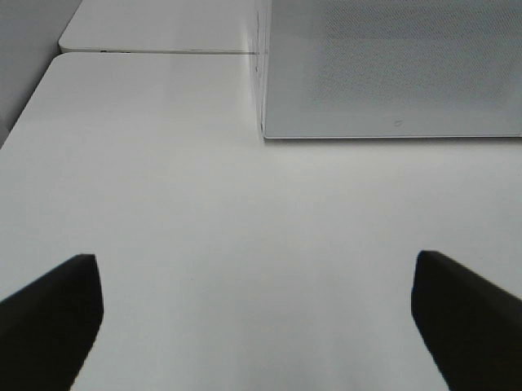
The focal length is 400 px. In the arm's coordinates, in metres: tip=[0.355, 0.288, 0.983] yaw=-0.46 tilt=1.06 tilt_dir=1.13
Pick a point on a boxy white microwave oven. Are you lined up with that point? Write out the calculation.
Boxy white microwave oven: at (348, 68)
Spot straight below the gripper: below the image
Gap right in the image ≈ 0.101 m
Gap up in the image ≈ 0.341 m
Image right, in the arm's axes = (cos(yaw), sin(yaw)) = (cos(-0.46), sin(-0.46)) = (0.896, -0.444)
Image up, in the arm's axes = (-sin(yaw), cos(yaw)) = (0.444, 0.896)
Move = gap right * image right + gap up * image up = 0.101 * (0.896, -0.444) + 0.341 * (0.444, 0.896) = (0.242, 0.261) m
Target = tip + move = (0.355, 0.288) + (0.242, 0.261) = (0.597, 0.549) m
Length of the move = sqrt(0.242^2 + 0.261^2) = 0.356 m
Lined up (within 0.02 m)? 0.356 >= 0.02, so no
